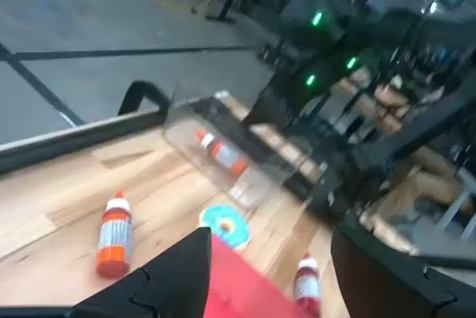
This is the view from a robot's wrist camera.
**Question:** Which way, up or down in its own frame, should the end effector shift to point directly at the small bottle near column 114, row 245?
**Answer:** Down.

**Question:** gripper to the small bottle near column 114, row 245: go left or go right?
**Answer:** Left.

